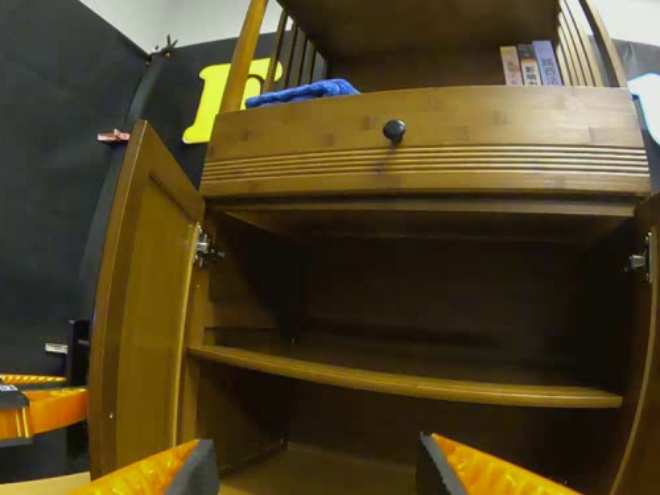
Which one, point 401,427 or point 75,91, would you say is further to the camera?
point 75,91

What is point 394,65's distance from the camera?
3.060ft

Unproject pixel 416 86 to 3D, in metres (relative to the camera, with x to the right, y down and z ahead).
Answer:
(0.201, -0.420, 0.896)

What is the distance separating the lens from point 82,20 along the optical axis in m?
0.95

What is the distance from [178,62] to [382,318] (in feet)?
3.71

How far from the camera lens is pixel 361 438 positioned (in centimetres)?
74.9

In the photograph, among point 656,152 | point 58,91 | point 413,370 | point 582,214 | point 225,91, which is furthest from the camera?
point 58,91

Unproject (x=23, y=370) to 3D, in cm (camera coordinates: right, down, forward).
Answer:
(-75.8, 34.6, 80.5)

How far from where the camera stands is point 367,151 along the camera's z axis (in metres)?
0.48

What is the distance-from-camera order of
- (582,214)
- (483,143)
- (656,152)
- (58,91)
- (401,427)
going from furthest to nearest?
(58,91), (656,152), (401,427), (483,143), (582,214)

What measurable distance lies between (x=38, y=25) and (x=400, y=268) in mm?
1193

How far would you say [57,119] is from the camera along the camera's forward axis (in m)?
0.93

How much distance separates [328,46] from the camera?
951 mm

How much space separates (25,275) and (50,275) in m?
0.08

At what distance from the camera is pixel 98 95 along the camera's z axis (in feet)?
3.44

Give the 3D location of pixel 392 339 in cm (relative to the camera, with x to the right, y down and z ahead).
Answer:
(12.0, 20.0, 78.2)

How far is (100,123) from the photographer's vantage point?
1070 mm

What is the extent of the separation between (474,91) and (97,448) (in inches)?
23.24

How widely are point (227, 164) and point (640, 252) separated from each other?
51.4 centimetres

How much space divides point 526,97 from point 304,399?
72.6cm

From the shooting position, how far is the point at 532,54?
0.65m

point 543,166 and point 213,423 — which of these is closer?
point 543,166

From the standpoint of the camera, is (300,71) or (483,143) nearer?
(483,143)
